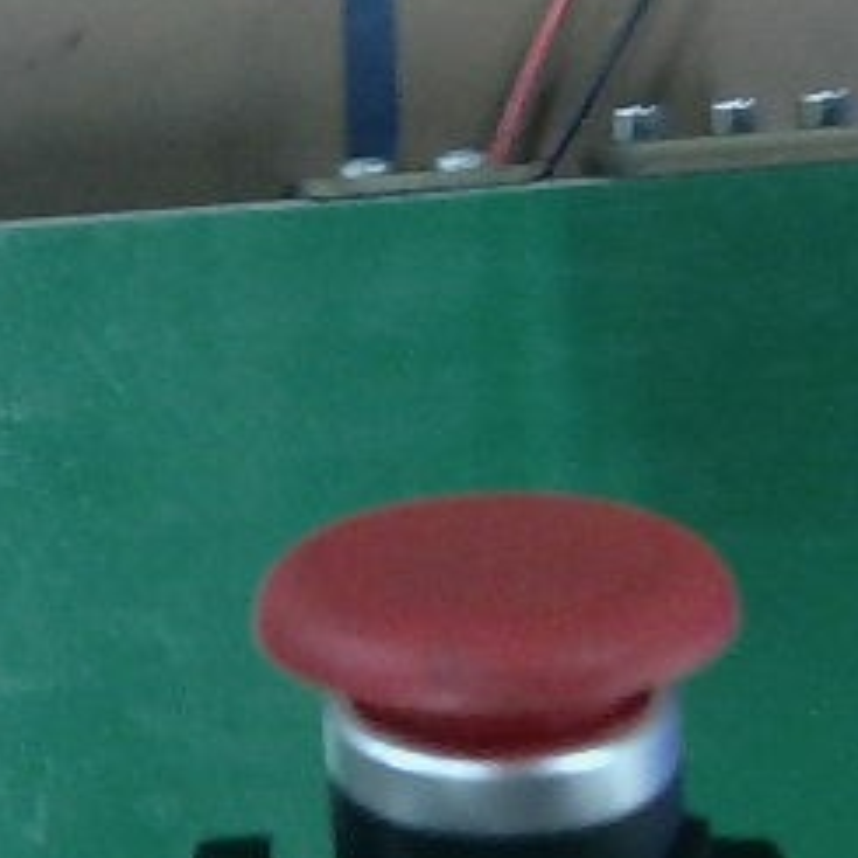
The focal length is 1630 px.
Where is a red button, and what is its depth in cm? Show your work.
Pixel: (492, 628)
Opposite edges: (260, 625), (733, 625)
Size in the image = 733 - 260 = 473 px
Real size ≈ 4.1 cm
Depth = focal length · real size / size in the image = 1630 · 4.1 / 473 = 14.1 cm
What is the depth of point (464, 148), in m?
0.305
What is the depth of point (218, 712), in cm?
25.1
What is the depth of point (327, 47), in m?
0.306
